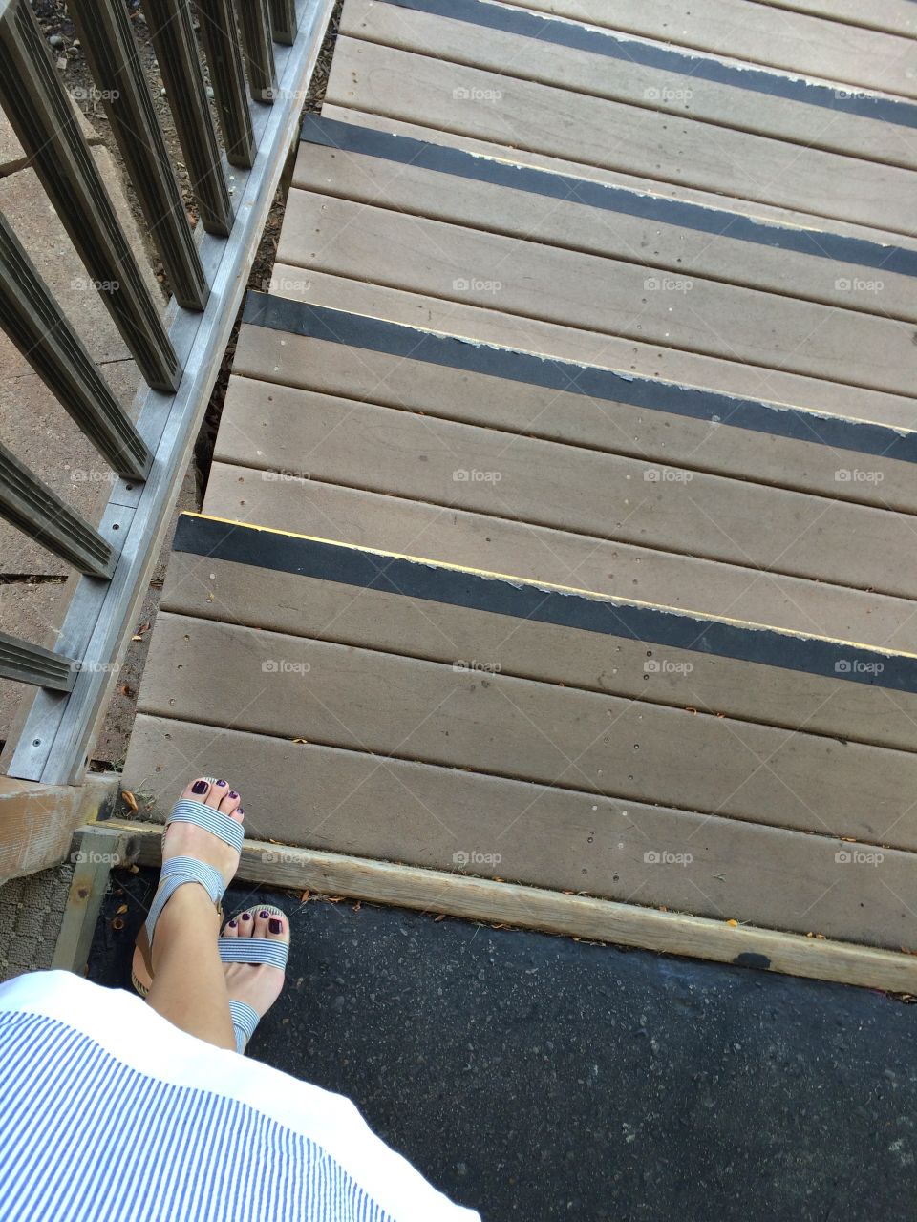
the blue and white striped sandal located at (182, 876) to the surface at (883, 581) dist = 40.5 inches
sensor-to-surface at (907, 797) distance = 49.7 inches
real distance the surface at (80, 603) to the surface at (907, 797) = 40.6 inches
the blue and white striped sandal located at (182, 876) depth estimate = 42.6 inches
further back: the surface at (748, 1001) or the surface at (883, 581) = the surface at (883, 581)
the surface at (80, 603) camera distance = 42.9 inches
